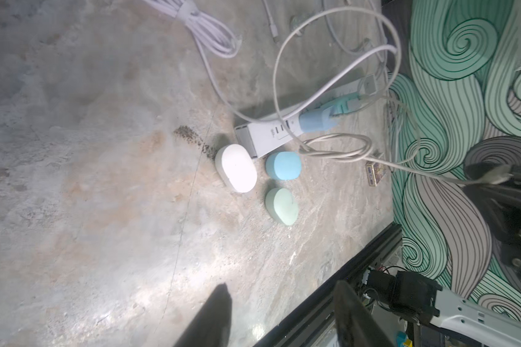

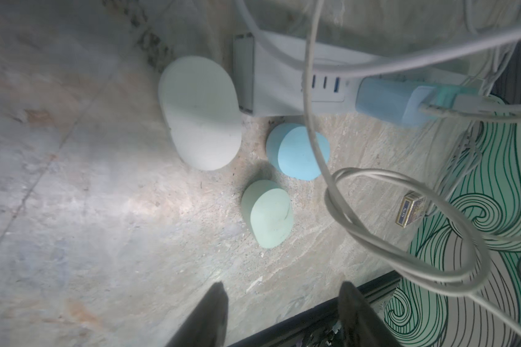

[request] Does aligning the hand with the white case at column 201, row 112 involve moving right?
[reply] no
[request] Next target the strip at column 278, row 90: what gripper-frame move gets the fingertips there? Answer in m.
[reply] 0.002 to the left, 0.073 up, 0.075 forward
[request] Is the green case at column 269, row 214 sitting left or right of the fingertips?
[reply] left
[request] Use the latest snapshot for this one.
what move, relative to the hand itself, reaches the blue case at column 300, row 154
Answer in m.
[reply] 0.015 to the right, 0.025 up, 0.093 forward
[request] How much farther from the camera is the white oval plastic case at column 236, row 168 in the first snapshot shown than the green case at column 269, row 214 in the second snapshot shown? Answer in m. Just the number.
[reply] 0.080
